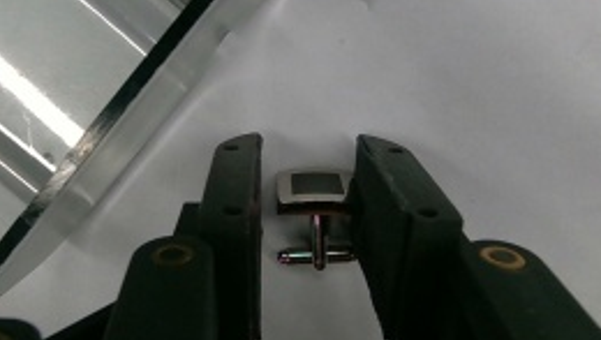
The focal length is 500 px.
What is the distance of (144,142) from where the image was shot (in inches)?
4.19

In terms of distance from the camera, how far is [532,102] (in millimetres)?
111

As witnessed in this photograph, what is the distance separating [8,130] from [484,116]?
10.2 centimetres

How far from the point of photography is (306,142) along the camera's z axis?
0.358 ft

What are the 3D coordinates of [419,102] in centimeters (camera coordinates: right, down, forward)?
(2.5, -1.4, 10.9)

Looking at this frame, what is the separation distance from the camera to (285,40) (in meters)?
0.105

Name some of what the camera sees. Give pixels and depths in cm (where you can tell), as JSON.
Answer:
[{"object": "small metal cufflink", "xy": [310, 193], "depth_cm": 9.1}, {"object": "box wall", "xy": [158, 79]}]

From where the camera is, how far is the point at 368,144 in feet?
0.328

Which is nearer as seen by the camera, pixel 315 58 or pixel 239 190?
pixel 239 190

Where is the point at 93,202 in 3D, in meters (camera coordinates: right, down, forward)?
(-0.046, 0.007, 0.108)

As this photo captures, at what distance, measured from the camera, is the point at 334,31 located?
0.106 m

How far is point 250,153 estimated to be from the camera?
3.44 inches

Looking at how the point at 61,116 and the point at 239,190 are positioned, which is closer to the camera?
the point at 239,190

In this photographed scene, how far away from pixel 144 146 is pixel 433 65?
0.210 feet

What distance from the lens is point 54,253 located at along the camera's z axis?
4.29 inches

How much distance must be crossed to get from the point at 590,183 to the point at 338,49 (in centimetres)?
6.3

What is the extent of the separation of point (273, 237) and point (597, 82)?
7.7cm
